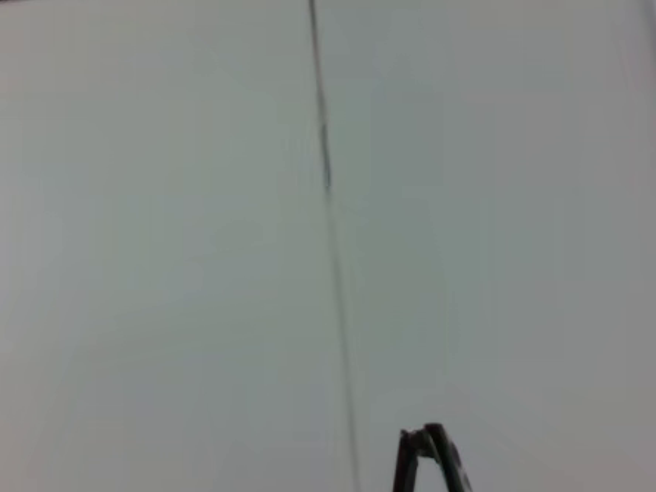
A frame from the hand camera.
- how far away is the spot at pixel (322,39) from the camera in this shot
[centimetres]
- ~103.7 centimetres
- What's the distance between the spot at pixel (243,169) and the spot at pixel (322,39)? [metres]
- ~0.187 metres
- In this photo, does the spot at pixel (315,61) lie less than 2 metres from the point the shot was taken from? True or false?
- true
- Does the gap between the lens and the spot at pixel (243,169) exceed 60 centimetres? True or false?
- true
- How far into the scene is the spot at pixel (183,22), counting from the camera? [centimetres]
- ~103.0 centimetres
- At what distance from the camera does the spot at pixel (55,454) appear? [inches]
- ~33.5 inches
